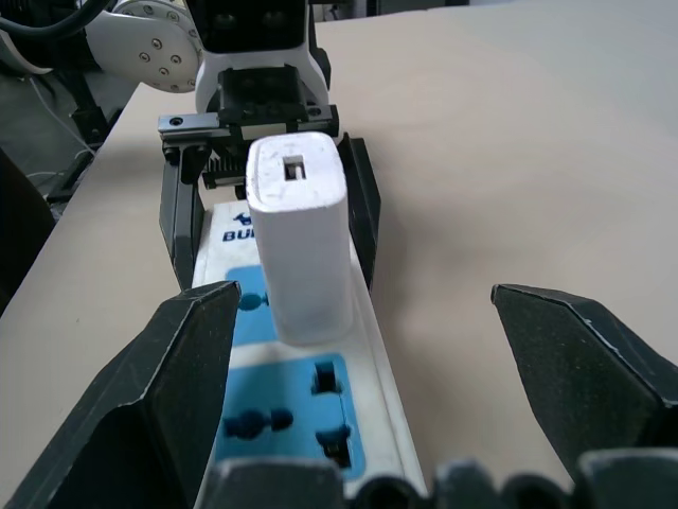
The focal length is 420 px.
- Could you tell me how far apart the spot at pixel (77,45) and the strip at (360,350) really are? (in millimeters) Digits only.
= 253
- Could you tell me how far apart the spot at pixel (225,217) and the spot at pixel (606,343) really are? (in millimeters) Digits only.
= 136
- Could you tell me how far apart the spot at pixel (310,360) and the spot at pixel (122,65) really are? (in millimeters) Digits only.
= 240
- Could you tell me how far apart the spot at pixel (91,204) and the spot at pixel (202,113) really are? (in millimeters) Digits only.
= 134
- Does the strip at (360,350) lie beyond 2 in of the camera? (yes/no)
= yes
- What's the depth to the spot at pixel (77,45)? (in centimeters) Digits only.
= 24.4
